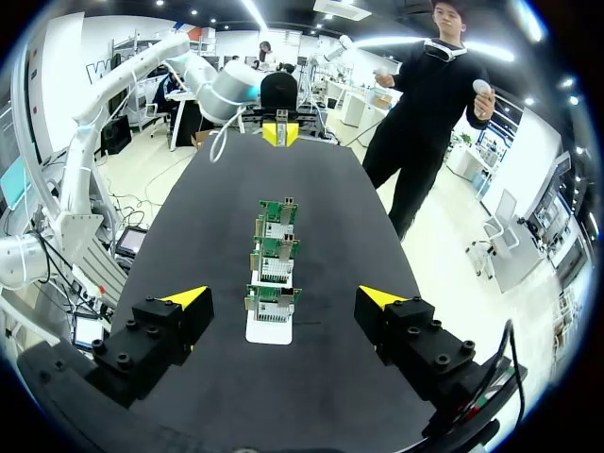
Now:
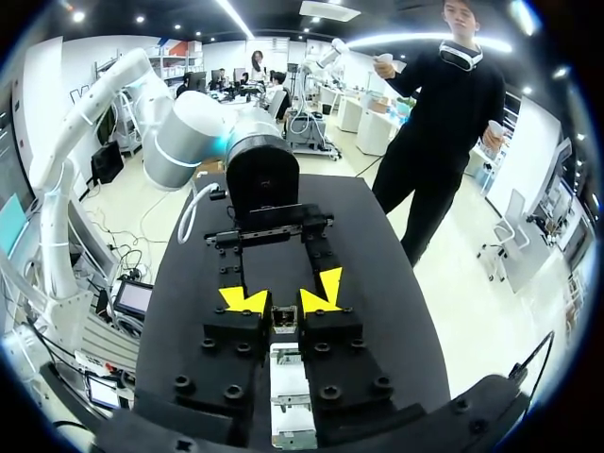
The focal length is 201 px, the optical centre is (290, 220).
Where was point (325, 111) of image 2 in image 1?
[330, 105]
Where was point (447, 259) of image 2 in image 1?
[435, 247]
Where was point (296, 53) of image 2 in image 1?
[307, 47]
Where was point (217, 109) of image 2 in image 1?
[242, 68]
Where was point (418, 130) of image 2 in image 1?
[403, 112]
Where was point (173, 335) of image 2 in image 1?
[175, 232]
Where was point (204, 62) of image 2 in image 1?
[216, 49]
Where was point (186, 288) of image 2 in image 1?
[193, 200]
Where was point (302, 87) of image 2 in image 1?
[309, 79]
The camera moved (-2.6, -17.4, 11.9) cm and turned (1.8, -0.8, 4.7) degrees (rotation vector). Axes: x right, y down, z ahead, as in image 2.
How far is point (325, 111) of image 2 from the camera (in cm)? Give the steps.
Same point in image 1: (330, 105)
Lens distortion: too large to triangulate
Depth ≈ 449.0 cm
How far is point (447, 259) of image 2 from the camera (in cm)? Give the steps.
Same point in image 1: (435, 247)
Lens distortion: too large to triangulate
Depth ≈ 145.8 cm
